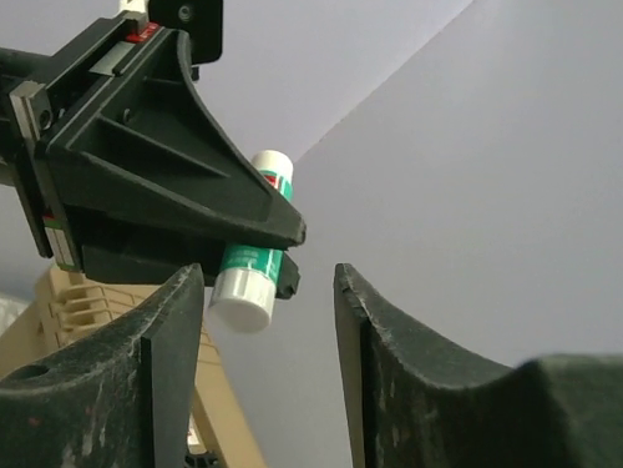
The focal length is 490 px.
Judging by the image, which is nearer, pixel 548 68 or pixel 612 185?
pixel 612 185

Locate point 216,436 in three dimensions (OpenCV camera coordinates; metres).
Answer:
(-0.108, 0.227, 0.553)

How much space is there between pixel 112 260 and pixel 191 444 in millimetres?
423

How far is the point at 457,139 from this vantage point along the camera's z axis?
0.747 m

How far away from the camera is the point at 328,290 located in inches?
30.31

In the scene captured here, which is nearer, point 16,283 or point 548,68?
point 548,68

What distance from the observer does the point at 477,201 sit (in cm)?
70.0

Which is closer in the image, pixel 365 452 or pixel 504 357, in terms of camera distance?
pixel 365 452

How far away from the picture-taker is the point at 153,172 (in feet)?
0.547

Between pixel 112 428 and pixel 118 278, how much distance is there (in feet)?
0.389

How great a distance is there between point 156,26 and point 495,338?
561 mm

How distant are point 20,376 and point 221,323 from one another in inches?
3.27

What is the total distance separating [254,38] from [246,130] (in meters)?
0.155

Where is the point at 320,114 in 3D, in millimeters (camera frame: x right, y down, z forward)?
(16, -206, 836)

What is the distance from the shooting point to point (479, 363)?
0.075 meters

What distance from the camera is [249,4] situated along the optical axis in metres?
0.640

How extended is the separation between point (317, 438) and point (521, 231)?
15.62 inches

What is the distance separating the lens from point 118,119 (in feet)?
0.566

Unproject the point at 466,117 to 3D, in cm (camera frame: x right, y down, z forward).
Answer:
(23.7, -17.8, 75.0)

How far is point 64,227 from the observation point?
6.46 inches

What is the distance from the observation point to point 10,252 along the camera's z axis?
729 mm

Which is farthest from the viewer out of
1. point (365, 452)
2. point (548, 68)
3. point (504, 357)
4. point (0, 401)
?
point (548, 68)

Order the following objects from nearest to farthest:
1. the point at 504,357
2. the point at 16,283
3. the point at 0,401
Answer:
the point at 0,401 < the point at 504,357 < the point at 16,283
